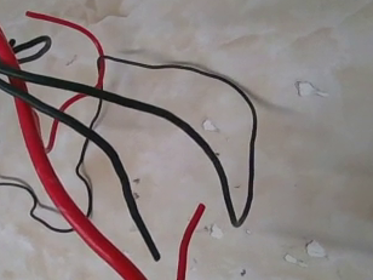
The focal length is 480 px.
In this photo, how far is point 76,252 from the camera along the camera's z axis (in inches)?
10.60

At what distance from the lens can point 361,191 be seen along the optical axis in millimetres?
196

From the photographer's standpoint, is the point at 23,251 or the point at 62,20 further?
the point at 62,20

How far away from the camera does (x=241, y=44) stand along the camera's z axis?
25.0cm

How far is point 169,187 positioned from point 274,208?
60 millimetres

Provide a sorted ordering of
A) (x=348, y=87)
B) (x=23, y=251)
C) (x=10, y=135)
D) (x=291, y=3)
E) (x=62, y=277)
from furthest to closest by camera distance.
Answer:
(x=10, y=135) → (x=23, y=251) → (x=62, y=277) → (x=291, y=3) → (x=348, y=87)

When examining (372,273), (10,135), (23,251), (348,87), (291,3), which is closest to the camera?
(372,273)

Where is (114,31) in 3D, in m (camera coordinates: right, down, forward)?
(-0.047, -0.070, 0.307)

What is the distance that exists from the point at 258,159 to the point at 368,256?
0.211 feet

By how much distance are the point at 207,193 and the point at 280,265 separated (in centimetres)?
5.1

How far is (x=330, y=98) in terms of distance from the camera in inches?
8.45

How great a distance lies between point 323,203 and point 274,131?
4.1 centimetres

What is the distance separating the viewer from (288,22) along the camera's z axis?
23.8 cm

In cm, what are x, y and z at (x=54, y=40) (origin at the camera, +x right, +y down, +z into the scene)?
(-9.4, -7.1, 34.0)

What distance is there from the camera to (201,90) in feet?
0.837

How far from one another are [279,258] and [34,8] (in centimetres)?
27.1

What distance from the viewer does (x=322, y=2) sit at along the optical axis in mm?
232

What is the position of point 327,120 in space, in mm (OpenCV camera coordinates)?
(62, -8, 212)

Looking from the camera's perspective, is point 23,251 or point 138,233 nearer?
point 138,233

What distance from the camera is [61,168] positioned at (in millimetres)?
297

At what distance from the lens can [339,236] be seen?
0.195 metres

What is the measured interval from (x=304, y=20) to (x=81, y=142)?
0.485 ft

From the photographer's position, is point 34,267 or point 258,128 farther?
point 34,267
